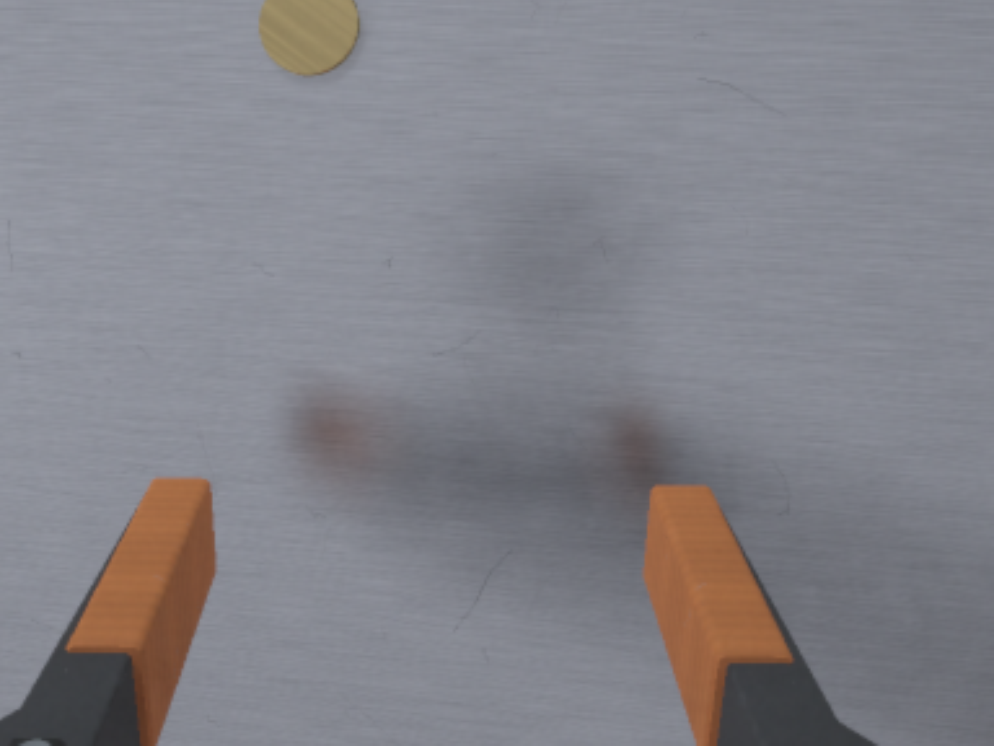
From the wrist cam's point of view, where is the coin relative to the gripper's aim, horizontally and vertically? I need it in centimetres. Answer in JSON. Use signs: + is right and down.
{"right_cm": -2.7, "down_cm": -8.0}
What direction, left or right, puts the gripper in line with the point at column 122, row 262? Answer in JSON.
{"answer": "left"}
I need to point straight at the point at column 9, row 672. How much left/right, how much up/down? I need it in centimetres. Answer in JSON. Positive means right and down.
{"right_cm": -9.8, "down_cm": 6.4}
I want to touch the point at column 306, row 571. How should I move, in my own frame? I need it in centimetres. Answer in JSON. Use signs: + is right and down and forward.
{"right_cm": -2.8, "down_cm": 3.6, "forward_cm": 3.8}
